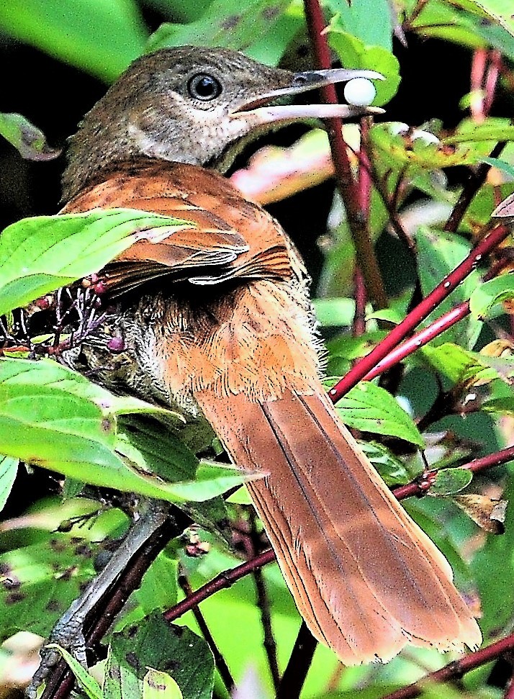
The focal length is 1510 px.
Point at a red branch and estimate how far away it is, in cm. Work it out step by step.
Location: (270, 555)
Edge pixels: (166, 612), (512, 448)
Apparent span = √((512 - 166)² + (612 - 448)²) = 383 px
Real span ≈ 7.8 cm
Depth = focal length · real span / apparent span = 1510 · 7.8 / 383 = 30.8 cm
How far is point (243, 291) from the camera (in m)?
0.363
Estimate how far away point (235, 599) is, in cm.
40.3
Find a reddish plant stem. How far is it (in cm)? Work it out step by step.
Location: (417, 314)
Edge pixels: (332, 399), (505, 227)
Apparent span = √((505 - 332)² + (399 - 227)²) = 244 px
Real span ≈ 5.0 cm
Depth = focal length · real span / apparent span = 1510 · 5.0 / 244 = 30.9 cm
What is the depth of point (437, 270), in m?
0.346
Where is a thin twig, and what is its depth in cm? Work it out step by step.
Location: (264, 609)
Edge pixels: (251, 510), (276, 690)
Apparent span = √((276 - 251)² + (690 - 510)²) = 182 px
Real span ≈ 4.2 cm
Depth = focal length · real span / apparent span = 1510 · 4.2 / 182 = 34.8 cm
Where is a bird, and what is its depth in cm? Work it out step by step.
Location: (251, 340)
Edge pixels: (134, 63), (389, 655)
Apparent span = √((389 - 134)² + (655 - 63)²) = 645 px
Real span ≈ 14.9 cm
Depth = focal length · real span / apparent span = 1510 · 14.9 / 645 = 34.9 cm
